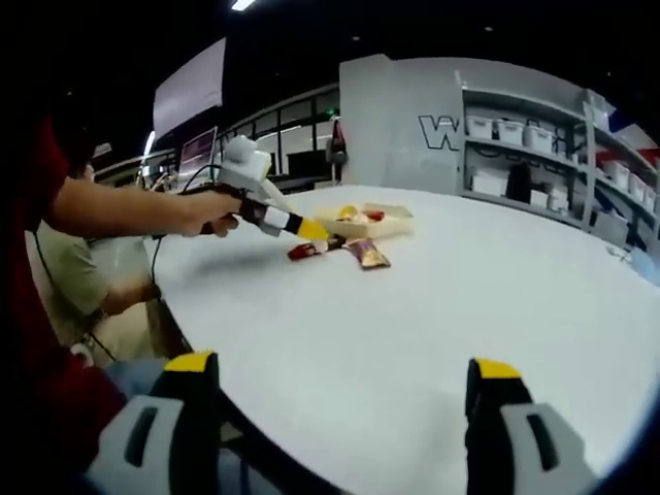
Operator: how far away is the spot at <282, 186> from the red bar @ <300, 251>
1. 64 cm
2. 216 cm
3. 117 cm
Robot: 2
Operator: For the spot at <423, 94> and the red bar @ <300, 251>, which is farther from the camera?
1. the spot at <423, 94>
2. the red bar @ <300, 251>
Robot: 1
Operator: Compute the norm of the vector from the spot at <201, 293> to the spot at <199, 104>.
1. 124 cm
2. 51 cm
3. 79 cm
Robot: 3
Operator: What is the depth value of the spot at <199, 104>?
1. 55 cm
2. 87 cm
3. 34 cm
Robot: 1
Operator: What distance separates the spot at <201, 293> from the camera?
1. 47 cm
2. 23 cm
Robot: 2
